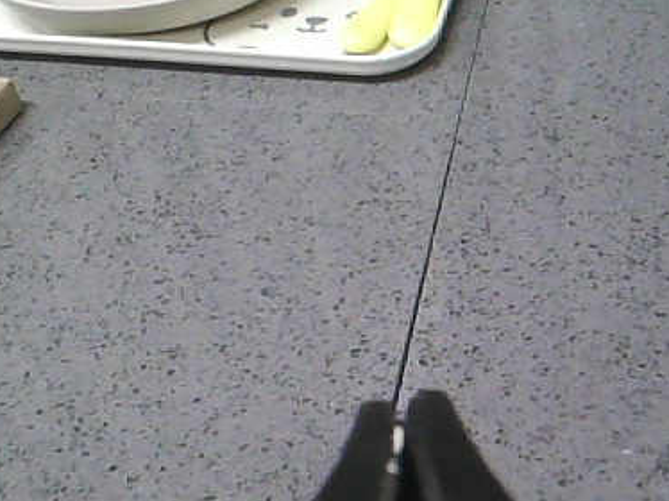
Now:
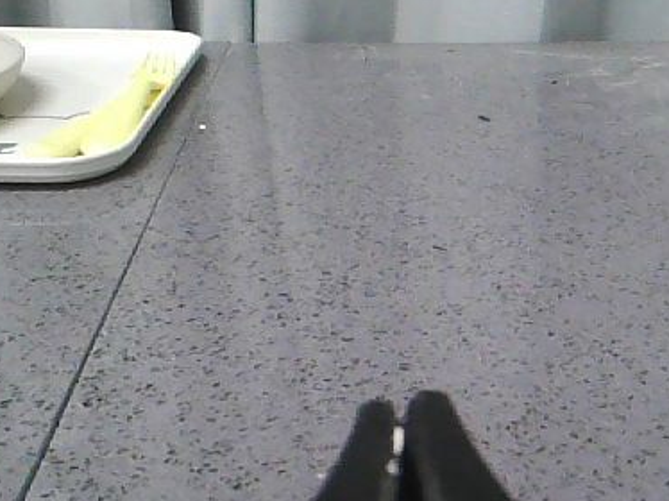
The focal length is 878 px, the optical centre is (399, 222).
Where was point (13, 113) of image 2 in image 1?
out of view
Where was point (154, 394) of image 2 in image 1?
[480, 359]
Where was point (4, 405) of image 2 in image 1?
[354, 354]
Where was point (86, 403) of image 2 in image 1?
[422, 361]
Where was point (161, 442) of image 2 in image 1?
[491, 419]
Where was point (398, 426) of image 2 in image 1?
on the gripper
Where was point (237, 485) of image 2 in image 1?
[561, 480]
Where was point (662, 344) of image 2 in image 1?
out of view
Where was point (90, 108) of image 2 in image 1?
out of view
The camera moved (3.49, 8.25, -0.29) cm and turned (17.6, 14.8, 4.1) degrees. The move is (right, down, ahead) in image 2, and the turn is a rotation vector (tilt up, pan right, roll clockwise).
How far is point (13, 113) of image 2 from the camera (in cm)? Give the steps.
In image 1: out of view, so can't triangulate
Depth by eye ≈ 50.6 cm
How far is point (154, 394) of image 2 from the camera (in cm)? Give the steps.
In image 1: (480, 359)
Lens distortion: small
Corrected for the turn = (480, 359) rotated by (-17.6, -14.8, -4.1) degrees = (268, 665)
Shift in y = 665 - 394 = 271 px
Pixels from centre = 665 - 222 = 443 px
Depth = (focal length · move down - pixels from centre · move ahead) / shift = (878 · 8.25 - 443 · (-0.29)) / 271 = (7243.5 - (-128.47)) / 271 = 7371.97 / 271 = 27.2 cm
